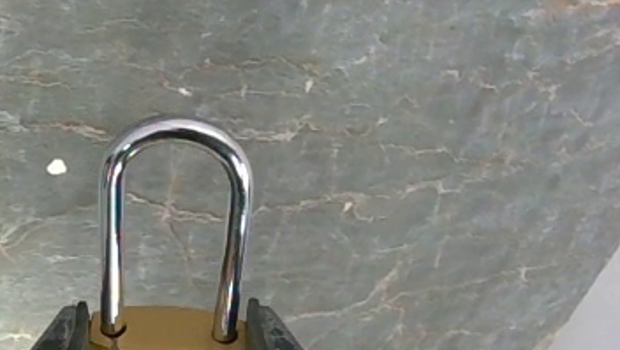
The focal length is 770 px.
Question: Give the depth of the shackle located at (175,215) relative to the camera. [meters] Roughly is fine.
Answer: 0.31

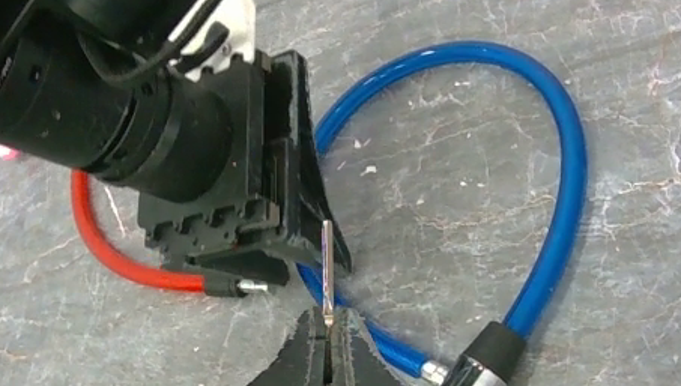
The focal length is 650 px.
Question: Give the depth of the spot at pixel (650,385) relative to the camera. [meters] Roughly is fine.
Answer: 0.26

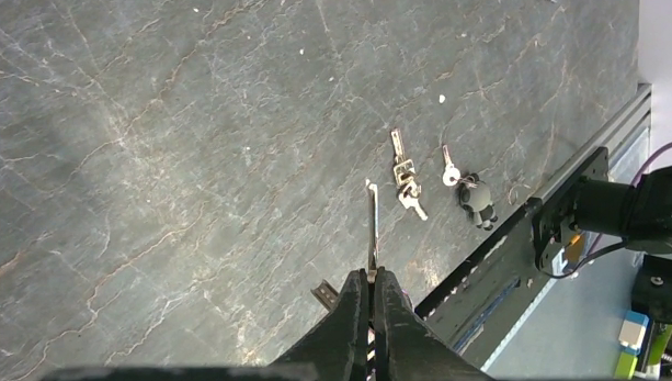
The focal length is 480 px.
Question: Give the depth of the spot at pixel (211,197) relative to the camera. [meters] Roughly is fine.
Answer: 0.25

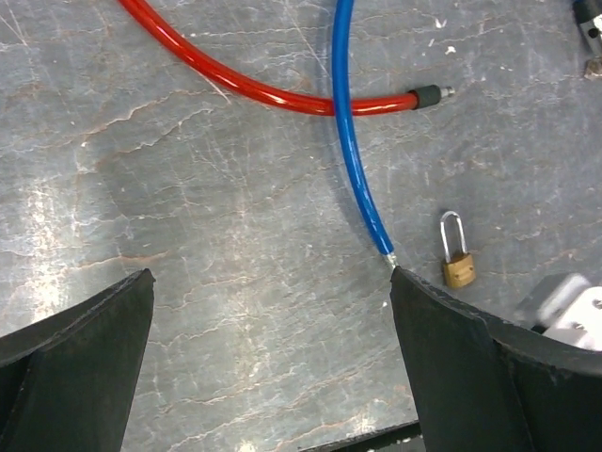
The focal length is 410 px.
Question: Give the depth of the spot at pixel (592,30) relative to the camera. [meters] Roughly is fine.
Answer: 0.42

